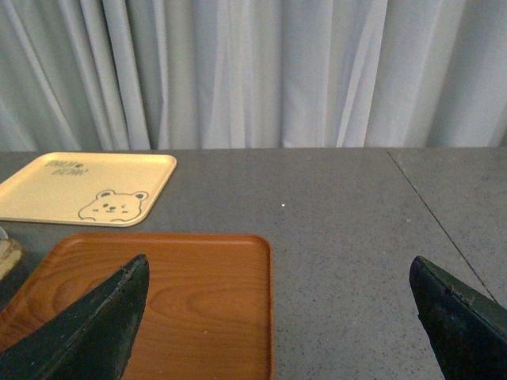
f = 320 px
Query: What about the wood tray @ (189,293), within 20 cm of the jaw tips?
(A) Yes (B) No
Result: (B) No
